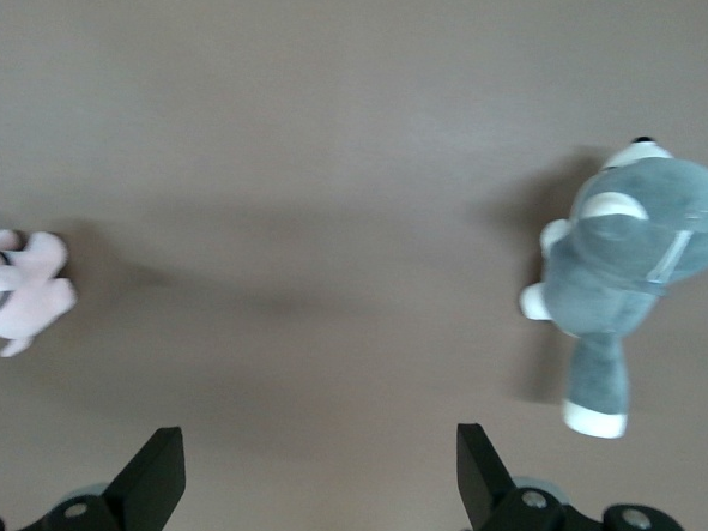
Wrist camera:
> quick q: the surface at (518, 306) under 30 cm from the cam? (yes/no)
No
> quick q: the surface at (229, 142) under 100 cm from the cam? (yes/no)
Yes
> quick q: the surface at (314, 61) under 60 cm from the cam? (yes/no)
Yes
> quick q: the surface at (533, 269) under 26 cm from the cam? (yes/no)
No
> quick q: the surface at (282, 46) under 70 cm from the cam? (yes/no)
Yes
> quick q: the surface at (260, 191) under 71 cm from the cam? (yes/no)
Yes
